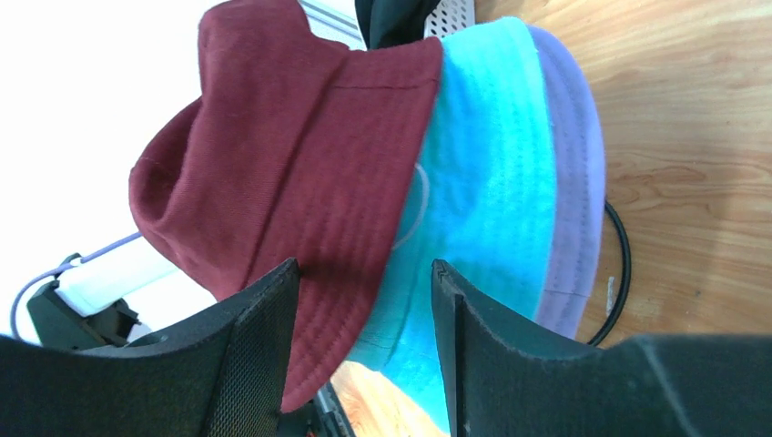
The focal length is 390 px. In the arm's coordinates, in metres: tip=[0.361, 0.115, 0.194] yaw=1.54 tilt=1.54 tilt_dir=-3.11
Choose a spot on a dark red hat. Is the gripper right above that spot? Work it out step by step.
Dark red hat: pixel (271, 173)
Spot straight below the gripper: (366, 267)
Offset right in the picture: about -0.006 m
Offset up in the picture: about 0.036 m
Picture right, in the arm's axes = (cos(yaw), sin(yaw)) = (cos(1.54), sin(1.54)) = (0.031, 1.000)
Picture up, in the arm's axes = (-sin(yaw), cos(yaw)) = (-1.000, 0.031)
Move = offset right * picture right + offset up * picture up = -0.006 * (0.031, 1.000) + 0.036 * (-1.000, 0.031) = (-0.036, -0.005) m
Target = tip + move = (0.361, 0.115) + (-0.036, -0.005) = (0.325, 0.110) m
Length of the move = sqrt((-0.036)^2 + (-0.005)^2) = 0.036 m
Lined up (within 0.02 m)? 0.036 >= 0.02, so no
